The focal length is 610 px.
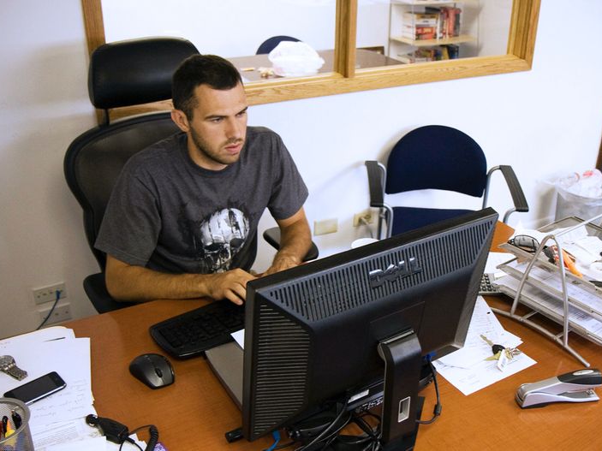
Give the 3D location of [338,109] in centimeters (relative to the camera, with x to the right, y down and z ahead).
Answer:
(16, -50, 258)

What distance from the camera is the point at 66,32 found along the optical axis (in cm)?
200

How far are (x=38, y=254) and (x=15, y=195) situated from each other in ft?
0.80

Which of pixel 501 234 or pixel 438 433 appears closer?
pixel 438 433

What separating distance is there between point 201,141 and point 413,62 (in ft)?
4.78

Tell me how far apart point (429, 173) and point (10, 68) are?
170 cm

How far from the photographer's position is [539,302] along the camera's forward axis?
147cm

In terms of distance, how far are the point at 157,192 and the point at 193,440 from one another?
0.77m

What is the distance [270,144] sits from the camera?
1.90 m

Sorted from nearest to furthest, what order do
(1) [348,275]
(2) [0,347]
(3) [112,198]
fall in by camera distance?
(1) [348,275] < (2) [0,347] < (3) [112,198]

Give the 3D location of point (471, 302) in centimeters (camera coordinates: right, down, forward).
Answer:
(34, 15, 118)

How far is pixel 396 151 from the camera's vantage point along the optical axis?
269cm

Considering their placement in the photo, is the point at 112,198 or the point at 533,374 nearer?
the point at 533,374

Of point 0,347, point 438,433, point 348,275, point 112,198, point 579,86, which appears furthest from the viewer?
point 579,86

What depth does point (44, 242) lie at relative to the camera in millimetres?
2245

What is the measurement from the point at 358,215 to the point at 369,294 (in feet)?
6.44

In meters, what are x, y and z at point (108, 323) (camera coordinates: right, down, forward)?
(-0.47, 0.24, 1.51)

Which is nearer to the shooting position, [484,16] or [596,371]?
[596,371]

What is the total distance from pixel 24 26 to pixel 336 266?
1.54 m

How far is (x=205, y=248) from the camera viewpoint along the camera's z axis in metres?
1.85

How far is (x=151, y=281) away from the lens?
5.34ft

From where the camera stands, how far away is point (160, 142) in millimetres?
1764

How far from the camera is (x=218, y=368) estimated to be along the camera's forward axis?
1.31m
